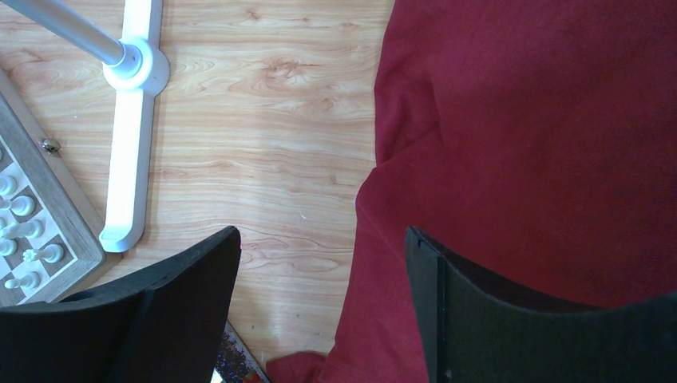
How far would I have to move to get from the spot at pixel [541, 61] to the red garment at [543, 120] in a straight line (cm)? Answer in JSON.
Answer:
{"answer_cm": 2.7}
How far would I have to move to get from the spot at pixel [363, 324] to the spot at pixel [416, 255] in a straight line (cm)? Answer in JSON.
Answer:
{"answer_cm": 16.7}
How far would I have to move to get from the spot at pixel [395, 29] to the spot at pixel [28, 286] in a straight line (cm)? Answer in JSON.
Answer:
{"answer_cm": 40.8}
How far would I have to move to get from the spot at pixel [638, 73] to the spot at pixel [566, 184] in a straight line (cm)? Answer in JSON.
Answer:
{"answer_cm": 5.0}
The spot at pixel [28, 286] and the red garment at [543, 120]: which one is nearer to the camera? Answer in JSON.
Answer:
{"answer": "red garment at [543, 120]"}
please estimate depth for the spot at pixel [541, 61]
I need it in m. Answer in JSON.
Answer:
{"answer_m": 0.153}
